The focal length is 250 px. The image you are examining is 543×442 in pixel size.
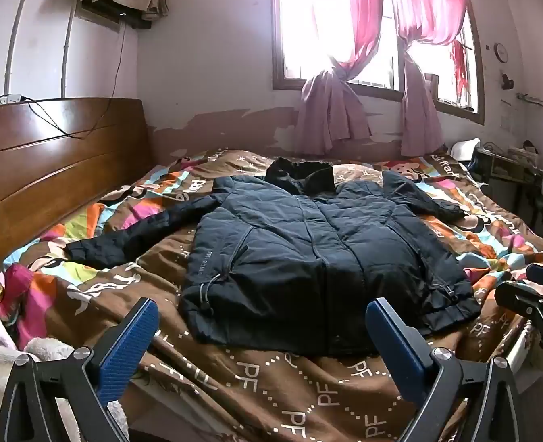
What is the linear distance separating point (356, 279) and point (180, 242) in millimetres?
341

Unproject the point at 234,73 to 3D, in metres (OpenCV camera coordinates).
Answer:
(-0.219, -0.925, 1.341)

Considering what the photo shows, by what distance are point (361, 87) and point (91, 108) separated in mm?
1550

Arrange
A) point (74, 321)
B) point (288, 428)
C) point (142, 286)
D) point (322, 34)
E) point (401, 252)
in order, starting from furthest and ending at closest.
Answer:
point (322, 34)
point (401, 252)
point (142, 286)
point (74, 321)
point (288, 428)

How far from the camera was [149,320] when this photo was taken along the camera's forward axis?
0.096 metres

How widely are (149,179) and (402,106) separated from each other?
63.52 inches

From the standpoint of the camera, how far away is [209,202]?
563 mm

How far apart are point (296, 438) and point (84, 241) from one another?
2.068ft

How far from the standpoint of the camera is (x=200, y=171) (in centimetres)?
111.6

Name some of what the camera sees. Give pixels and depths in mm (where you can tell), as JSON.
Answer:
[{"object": "wooden headboard", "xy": [40, 158]}, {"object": "dark navy padded jacket", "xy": [311, 247], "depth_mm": 454}]

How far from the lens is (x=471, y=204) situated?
2.959 ft

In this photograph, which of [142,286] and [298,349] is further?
[142,286]

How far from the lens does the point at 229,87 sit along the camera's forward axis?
1.375m

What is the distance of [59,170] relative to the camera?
0.659 m

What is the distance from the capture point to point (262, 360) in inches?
9.69

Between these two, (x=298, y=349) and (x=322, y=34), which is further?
(x=322, y=34)

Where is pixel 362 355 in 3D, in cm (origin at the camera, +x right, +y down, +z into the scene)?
(12.8, 18.4, 29.0)

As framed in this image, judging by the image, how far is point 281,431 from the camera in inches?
6.90
